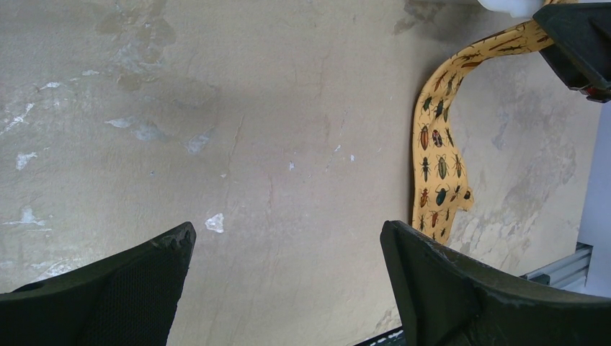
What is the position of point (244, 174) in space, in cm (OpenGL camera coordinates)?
(-5.7, 0.2, -27.0)

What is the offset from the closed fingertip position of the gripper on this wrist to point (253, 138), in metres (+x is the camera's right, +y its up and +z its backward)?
(-0.042, 0.058, -0.121)

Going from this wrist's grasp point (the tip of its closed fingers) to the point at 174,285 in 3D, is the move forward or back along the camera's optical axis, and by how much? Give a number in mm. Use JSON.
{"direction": "back", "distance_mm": 24}

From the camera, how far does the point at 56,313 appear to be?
6.7 cm

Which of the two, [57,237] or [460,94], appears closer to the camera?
[57,237]

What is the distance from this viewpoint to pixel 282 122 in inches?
11.03

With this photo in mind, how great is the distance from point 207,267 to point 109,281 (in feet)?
0.64

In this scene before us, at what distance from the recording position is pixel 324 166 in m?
0.31

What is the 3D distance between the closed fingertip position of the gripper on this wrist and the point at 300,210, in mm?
157

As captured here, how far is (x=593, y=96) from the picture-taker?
280mm

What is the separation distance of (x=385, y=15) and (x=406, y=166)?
6.52 inches

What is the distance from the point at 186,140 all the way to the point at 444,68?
0.27 metres

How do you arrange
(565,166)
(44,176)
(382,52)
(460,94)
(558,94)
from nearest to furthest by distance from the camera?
(44,176) → (382,52) → (460,94) → (558,94) → (565,166)

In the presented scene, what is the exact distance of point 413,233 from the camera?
0.12 metres

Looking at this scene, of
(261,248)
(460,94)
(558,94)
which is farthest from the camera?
(558,94)

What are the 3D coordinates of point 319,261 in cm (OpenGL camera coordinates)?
(1.0, -9.0, -32.7)

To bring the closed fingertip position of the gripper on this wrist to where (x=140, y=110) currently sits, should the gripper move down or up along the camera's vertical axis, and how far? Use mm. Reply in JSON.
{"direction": "up", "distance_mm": 72}

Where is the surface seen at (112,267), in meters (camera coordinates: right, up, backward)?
(-0.058, -0.027, -0.090)

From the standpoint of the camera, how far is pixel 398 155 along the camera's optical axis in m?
0.36

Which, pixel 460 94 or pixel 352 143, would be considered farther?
pixel 460 94

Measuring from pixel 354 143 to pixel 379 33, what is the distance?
4.56 inches

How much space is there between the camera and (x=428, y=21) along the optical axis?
0.35 m

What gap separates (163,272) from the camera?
0.12m

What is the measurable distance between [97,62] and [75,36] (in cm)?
1.8

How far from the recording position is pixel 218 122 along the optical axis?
0.828 ft

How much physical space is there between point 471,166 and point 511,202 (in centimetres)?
14.0

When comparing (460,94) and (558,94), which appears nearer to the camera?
(460,94)
